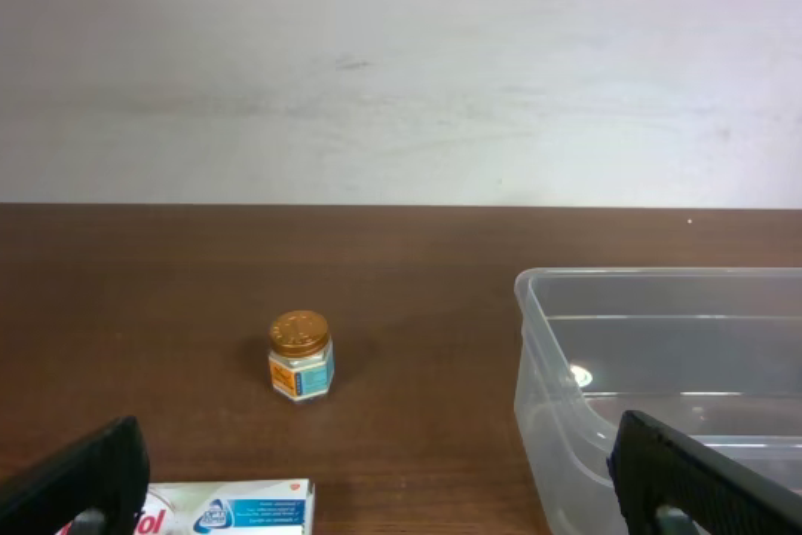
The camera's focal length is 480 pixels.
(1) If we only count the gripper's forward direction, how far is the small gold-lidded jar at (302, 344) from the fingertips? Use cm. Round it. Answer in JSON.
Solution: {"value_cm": 19}
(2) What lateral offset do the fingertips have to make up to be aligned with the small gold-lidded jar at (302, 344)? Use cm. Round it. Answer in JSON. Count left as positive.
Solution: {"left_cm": 5}
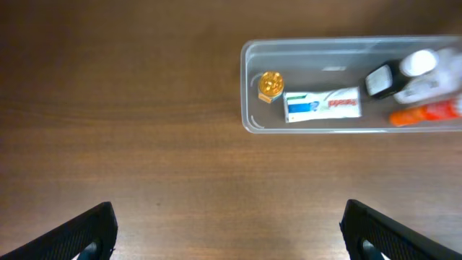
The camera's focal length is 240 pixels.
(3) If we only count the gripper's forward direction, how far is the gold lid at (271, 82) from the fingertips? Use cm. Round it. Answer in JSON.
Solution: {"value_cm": 30}
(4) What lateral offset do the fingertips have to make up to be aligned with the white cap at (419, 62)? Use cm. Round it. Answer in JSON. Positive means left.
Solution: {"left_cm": -25}
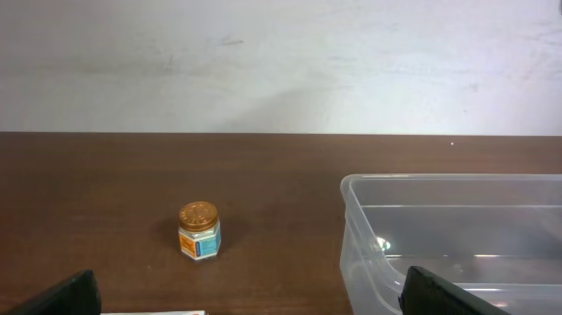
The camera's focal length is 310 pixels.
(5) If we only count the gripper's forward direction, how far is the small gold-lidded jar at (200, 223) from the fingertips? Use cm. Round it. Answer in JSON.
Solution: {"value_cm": 19}
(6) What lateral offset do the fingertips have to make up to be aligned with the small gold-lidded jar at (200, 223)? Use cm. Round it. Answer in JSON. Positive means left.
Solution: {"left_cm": 5}
